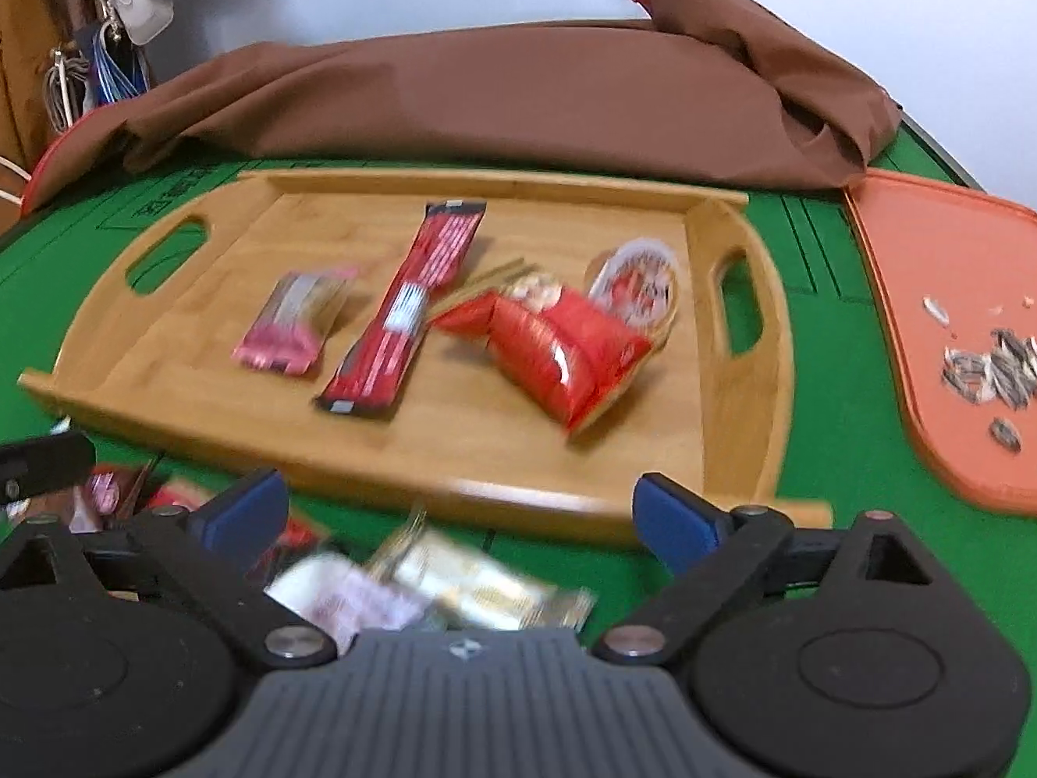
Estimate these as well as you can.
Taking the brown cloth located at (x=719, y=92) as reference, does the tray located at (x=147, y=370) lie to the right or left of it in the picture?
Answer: Left
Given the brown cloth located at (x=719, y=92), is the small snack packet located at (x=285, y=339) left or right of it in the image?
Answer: Left
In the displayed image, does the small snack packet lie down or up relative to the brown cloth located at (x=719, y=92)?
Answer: Down
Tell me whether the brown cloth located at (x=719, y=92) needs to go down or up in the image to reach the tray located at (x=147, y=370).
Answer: Down
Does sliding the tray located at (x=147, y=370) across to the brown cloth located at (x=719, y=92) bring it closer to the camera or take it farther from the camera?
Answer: Farther
